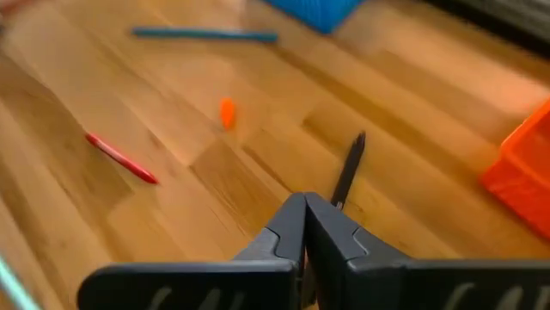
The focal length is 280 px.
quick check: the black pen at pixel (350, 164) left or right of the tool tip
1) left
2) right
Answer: 2
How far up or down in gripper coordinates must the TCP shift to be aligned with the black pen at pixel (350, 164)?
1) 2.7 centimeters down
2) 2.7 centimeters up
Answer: 1
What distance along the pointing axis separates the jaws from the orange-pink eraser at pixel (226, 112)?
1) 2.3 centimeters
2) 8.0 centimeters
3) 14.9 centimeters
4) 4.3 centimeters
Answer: 3
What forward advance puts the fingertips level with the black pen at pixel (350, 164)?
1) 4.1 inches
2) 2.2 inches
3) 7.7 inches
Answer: 1
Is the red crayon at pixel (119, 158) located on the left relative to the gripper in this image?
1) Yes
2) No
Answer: 1
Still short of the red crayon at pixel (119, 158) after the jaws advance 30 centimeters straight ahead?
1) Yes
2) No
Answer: 2
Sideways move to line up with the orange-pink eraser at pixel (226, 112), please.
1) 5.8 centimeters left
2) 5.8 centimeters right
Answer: 1
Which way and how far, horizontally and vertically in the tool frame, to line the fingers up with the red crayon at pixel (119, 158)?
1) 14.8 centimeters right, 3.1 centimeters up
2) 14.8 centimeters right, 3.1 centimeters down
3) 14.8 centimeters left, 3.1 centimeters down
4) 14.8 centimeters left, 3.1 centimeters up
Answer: 3
